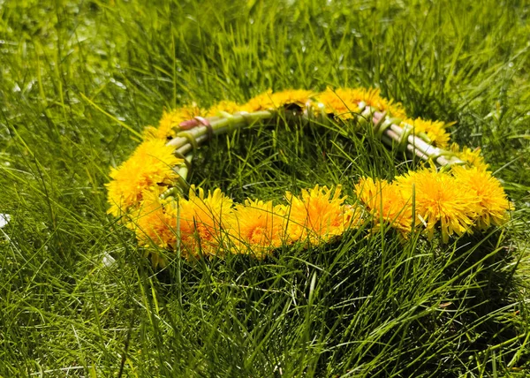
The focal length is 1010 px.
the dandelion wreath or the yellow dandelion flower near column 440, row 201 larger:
the dandelion wreath
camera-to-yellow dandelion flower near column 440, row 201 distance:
19.6 in
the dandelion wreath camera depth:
19.6 in
